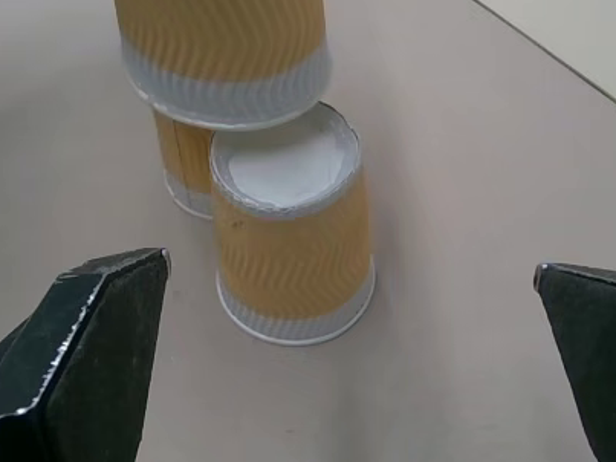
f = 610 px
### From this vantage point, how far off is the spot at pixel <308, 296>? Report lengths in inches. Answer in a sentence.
It's about 9 inches away.

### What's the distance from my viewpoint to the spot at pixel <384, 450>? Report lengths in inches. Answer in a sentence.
It's roughly 9 inches from the lens.

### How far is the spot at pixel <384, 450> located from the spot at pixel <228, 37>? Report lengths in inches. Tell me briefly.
About 6 inches, straight-line.

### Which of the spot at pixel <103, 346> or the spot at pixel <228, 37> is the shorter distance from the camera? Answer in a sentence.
The spot at pixel <103, 346> is closer to the camera.

